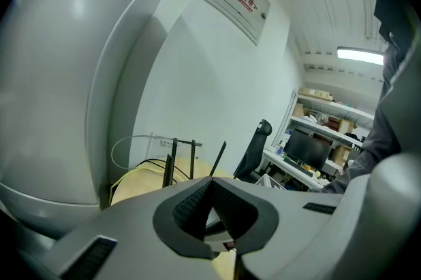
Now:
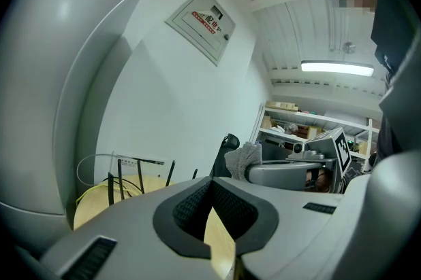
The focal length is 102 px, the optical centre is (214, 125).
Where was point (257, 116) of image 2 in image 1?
[289, 103]
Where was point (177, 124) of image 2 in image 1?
[218, 105]
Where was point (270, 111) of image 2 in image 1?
[303, 98]
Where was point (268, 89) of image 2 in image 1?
[300, 74]
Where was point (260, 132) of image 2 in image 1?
[291, 121]
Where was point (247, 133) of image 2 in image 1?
[279, 120]
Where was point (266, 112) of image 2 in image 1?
[299, 99]
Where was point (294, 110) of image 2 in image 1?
[328, 99]
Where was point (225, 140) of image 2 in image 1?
[259, 126]
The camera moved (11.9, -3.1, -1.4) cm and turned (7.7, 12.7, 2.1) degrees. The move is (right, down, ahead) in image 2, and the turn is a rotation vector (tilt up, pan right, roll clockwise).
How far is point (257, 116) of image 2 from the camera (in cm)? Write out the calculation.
Same point in image 1: (289, 103)
Lens distortion: too large to triangulate
Estimated depth ≈ 201.5 cm
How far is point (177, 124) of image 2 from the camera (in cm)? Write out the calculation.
Same point in image 1: (218, 105)
Lens distortion: small
Without the rotation = (218, 105) rotated by (-7.7, -12.7, -2.1) degrees = (195, 119)
Shift in x = 195 - 177 = 18 px
Pixels from centre = 195 - 214 = -19 px
Depth = (focal length * move right - pixels from centre * move ahead) / shift = (102 * 11.9 - (-19) * (-1.4)) / 18 = (1213.8 - 26.6) / 18 = 1187.2 / 18 = 66.0 cm
